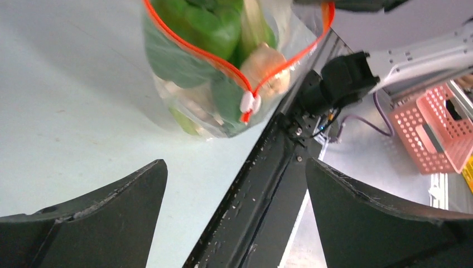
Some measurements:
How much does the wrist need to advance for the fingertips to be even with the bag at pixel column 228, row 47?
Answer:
around 9.2 centimeters
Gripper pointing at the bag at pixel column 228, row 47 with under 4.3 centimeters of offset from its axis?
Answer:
yes
